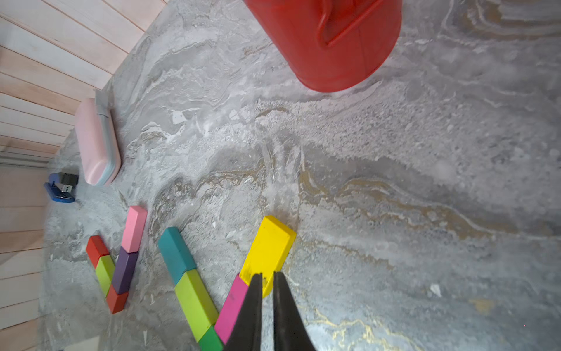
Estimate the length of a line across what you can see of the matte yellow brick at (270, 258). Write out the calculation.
Physical span ≈ 3.3 cm
Edges: (250, 249), (283, 264)
Span in the image = √((283 - 250)² + (264 - 249)²) = 36 px
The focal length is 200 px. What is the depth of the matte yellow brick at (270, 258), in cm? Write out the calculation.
Depth = focal length × physical span / span in the image = 200 × 3.3 / 36 = 18.3 cm
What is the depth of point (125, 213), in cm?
34.3
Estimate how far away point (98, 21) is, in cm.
35.9
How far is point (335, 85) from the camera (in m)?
0.163
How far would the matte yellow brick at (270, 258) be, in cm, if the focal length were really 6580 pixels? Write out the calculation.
Depth = focal length × physical span / span in the image = 6580 × 3.3 / 36 = 603.2 cm
